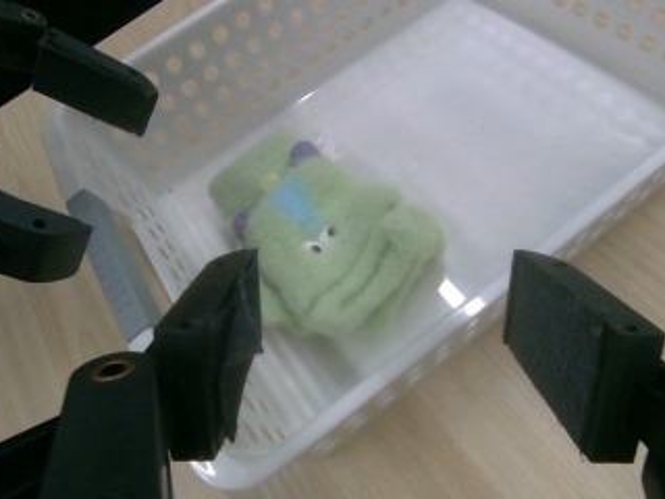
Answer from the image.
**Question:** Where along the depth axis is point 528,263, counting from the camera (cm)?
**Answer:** 9.3 centimeters

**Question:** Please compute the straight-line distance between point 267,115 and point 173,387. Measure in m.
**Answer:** 0.255 meters

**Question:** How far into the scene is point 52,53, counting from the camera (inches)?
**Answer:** 6.1 inches

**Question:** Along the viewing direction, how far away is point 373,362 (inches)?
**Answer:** 8.4 inches

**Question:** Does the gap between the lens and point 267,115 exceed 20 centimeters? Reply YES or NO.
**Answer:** YES

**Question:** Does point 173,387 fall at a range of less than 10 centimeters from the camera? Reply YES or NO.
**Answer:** YES

